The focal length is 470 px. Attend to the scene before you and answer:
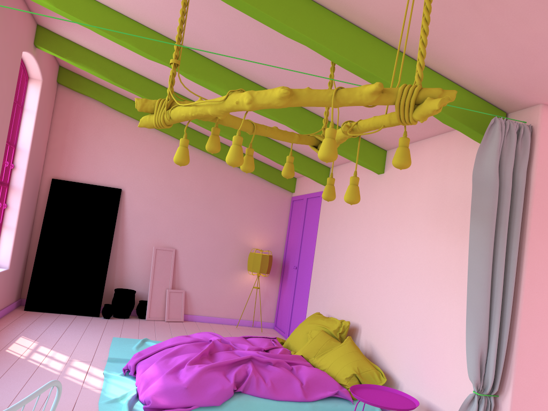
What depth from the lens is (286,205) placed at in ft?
30.4

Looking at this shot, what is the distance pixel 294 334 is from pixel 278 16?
4081 millimetres

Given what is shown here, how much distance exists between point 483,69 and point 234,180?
6.06m

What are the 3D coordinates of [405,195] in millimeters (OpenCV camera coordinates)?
(1439, -168, 5176)

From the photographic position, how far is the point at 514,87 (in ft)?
11.3

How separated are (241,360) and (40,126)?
5.23 metres

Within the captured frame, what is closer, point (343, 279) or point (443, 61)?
point (443, 61)

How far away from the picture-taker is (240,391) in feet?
14.4

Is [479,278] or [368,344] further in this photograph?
[368,344]

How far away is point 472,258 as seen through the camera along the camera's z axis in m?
3.50

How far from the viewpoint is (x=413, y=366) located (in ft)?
15.0

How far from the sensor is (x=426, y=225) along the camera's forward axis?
4.71 metres

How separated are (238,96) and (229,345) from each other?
11.3ft

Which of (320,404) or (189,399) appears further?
(320,404)

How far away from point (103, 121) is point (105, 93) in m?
0.49

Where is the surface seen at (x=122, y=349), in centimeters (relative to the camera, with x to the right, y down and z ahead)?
(-196, 179, 614)

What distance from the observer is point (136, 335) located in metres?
6.99

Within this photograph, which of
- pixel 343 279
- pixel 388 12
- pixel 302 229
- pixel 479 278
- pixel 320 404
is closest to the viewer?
pixel 388 12

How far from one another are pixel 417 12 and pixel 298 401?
11.3ft

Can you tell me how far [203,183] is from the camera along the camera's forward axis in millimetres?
8858

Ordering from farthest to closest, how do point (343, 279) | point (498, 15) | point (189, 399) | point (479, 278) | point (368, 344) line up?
1. point (343, 279)
2. point (368, 344)
3. point (189, 399)
4. point (479, 278)
5. point (498, 15)

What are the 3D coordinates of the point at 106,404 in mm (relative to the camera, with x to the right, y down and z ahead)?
(-1497, 1725, 4235)

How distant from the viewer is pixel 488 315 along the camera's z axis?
3429 millimetres
